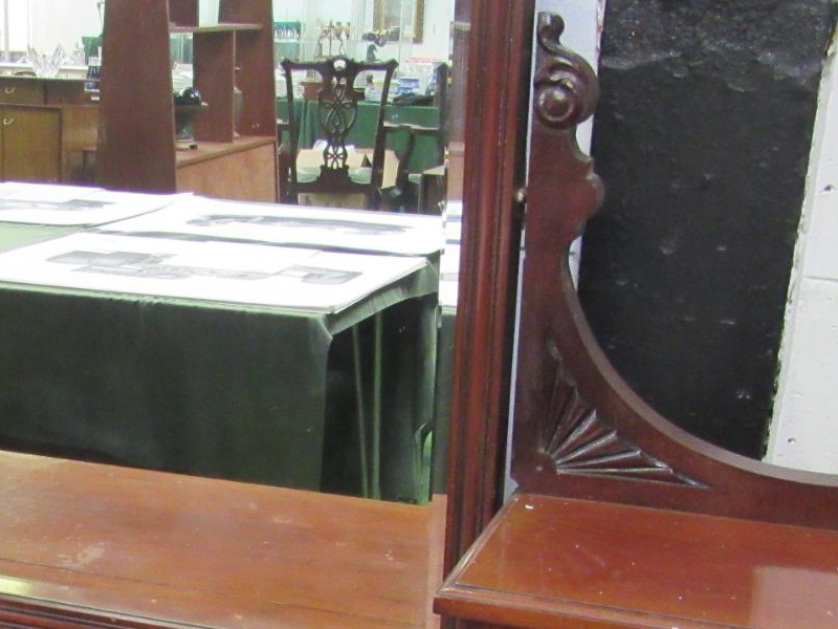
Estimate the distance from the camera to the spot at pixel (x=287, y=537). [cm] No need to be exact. 102 cm
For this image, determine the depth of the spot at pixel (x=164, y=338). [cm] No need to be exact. 101 cm
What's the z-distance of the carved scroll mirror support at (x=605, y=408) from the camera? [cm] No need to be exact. 90 cm
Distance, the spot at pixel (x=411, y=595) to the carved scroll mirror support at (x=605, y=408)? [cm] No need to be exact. 15 cm
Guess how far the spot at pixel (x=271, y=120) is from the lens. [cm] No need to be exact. 94 cm
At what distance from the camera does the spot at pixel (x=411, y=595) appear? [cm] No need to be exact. 98 cm
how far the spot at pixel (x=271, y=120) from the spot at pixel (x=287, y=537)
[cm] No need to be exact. 23 cm
